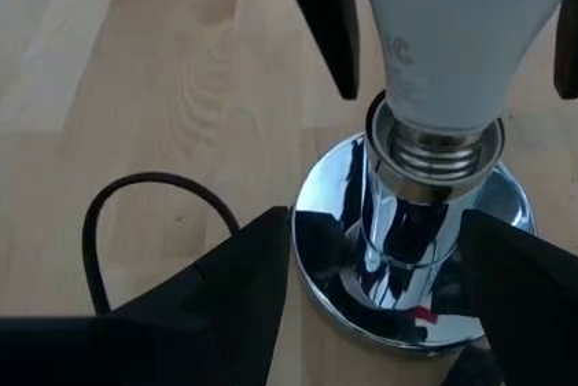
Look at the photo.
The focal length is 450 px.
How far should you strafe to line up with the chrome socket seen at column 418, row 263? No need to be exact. 2 centimetres right
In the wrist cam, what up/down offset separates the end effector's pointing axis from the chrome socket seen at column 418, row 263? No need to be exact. 4 centimetres down
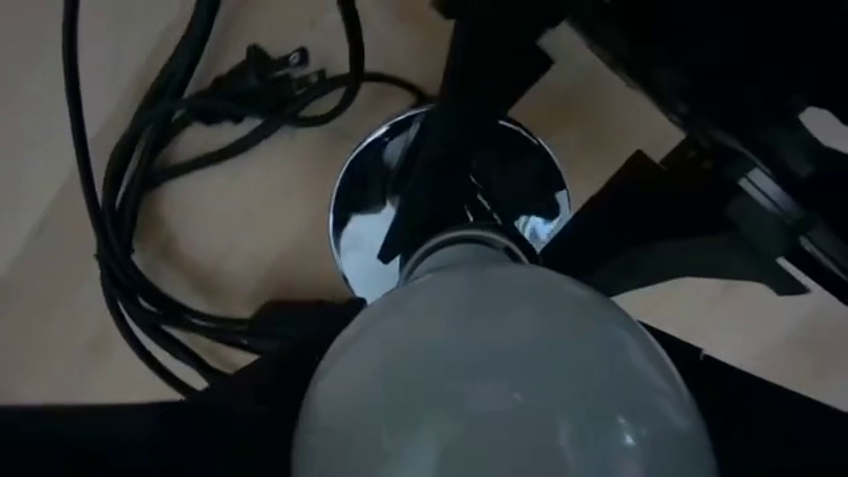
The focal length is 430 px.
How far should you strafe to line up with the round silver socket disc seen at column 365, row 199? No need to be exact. 4 centimetres left
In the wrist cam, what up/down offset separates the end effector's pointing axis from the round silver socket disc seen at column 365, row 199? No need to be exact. 1 centimetre up
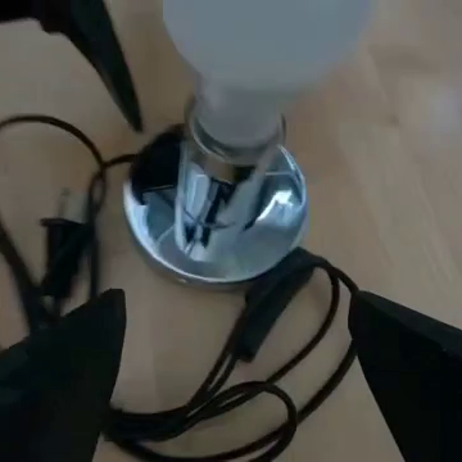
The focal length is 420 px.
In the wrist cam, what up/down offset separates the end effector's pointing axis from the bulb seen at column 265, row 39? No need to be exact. 6 centimetres up
